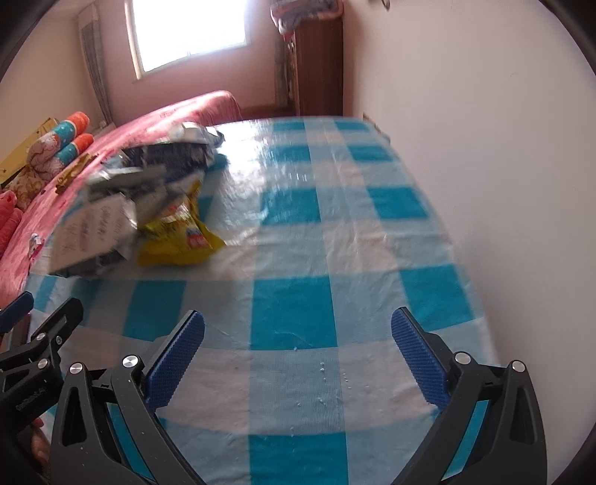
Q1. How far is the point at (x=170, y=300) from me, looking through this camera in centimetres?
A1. about 15.8 centimetres

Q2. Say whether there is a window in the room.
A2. Yes, there is.

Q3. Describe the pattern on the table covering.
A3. It has a checkered pattern of blue and white squares.

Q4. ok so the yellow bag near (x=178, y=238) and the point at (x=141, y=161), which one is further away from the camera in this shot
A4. the point at (x=141, y=161)

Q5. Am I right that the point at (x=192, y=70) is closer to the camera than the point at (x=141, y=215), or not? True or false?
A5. false

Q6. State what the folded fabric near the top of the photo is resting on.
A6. The folded fabric is on top of a dark brown wooden cabinet.

